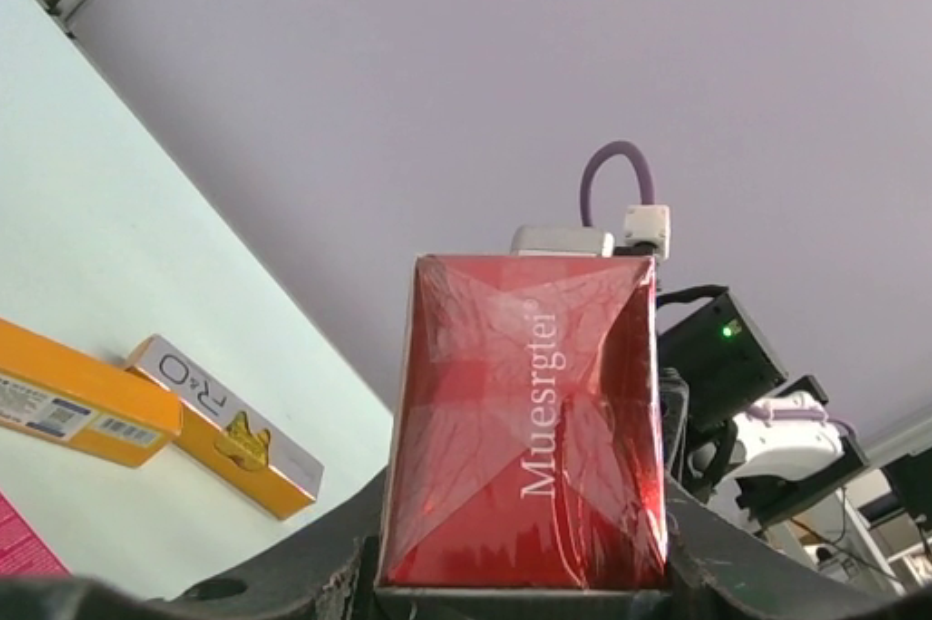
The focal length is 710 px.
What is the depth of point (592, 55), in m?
0.812
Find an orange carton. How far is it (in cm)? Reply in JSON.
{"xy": [11, 377], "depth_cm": 43.5}
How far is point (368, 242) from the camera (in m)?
0.901
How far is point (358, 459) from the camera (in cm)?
79.0
